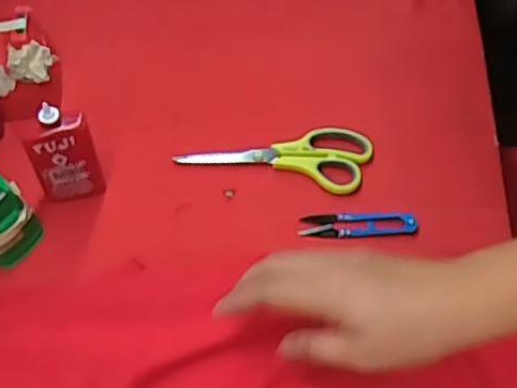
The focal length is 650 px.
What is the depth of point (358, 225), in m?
0.589
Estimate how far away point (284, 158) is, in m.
0.627
